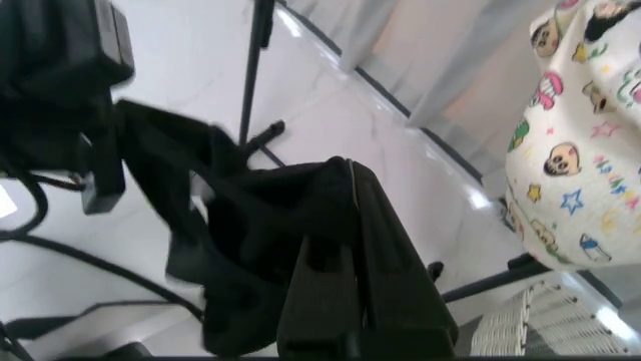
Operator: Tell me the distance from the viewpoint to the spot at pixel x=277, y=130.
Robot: 114.6 cm
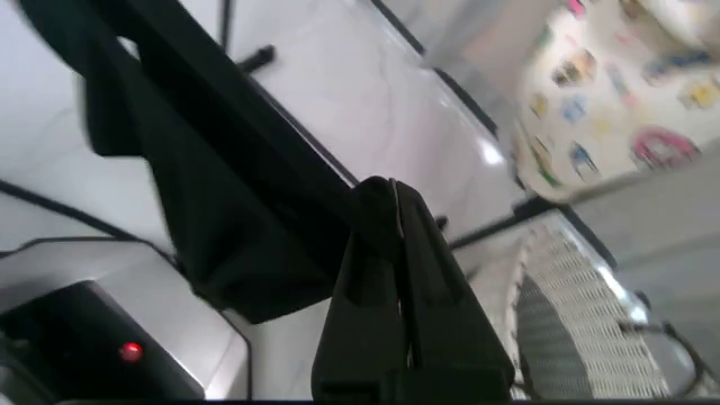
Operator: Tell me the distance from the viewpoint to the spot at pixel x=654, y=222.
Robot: 114.3 cm
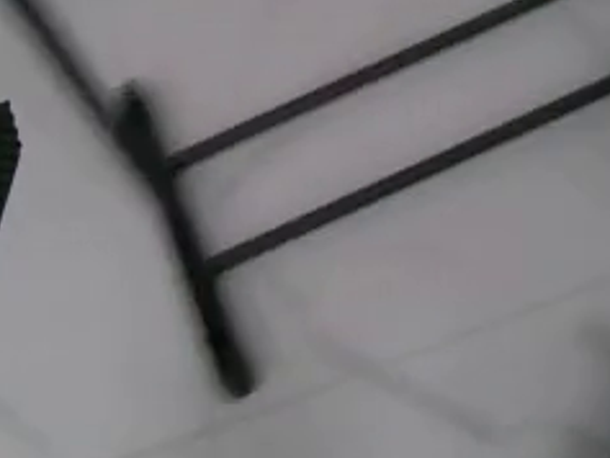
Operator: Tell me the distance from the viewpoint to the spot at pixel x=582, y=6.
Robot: 95.4 cm
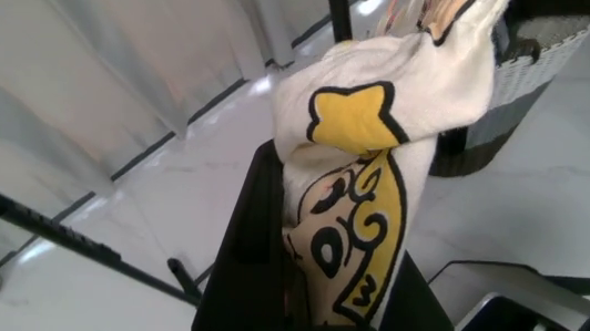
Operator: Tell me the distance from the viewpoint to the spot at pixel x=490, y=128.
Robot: 96.7 cm
